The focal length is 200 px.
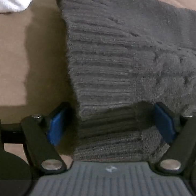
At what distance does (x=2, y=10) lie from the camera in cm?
15.4

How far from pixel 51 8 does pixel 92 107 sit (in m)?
0.109

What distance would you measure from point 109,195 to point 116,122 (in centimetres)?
8.8

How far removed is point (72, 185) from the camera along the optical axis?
60 millimetres

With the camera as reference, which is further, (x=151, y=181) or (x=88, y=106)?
(x=88, y=106)

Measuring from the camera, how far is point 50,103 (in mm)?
156

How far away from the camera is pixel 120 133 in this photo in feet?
0.471

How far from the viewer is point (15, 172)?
0.203 feet

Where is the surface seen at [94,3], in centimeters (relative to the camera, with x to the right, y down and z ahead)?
(-0.3, -8.0, 16.0)

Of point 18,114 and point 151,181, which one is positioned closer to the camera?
point 151,181

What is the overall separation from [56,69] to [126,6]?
0.279 feet

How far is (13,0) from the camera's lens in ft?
0.484

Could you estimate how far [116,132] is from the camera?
0.143 metres

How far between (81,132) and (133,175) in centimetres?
8.2

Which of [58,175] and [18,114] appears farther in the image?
[18,114]

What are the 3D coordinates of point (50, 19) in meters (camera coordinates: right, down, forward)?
(-0.045, -0.072, 0.176)

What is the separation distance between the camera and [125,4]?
0.170 m

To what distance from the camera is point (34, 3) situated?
0.575 feet

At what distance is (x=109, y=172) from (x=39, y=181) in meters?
0.023

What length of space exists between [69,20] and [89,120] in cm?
7.8

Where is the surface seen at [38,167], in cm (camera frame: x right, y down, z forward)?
(-2.1, 2.5, 6.7)
